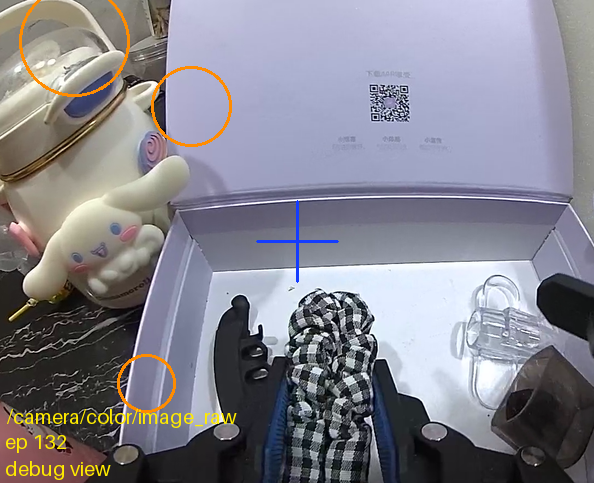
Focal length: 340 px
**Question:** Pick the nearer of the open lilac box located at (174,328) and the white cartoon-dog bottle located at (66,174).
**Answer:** the white cartoon-dog bottle

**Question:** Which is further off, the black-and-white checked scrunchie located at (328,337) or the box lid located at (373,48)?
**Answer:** the box lid

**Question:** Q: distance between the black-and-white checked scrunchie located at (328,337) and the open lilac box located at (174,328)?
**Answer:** about 8.2 cm

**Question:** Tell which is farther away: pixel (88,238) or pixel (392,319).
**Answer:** pixel (392,319)

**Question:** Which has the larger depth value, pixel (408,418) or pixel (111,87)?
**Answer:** pixel (111,87)

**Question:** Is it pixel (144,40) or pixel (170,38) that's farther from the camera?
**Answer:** pixel (144,40)

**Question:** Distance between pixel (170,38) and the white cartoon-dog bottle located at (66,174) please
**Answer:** about 9.0 cm

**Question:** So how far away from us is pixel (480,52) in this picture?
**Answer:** about 13.5 cm

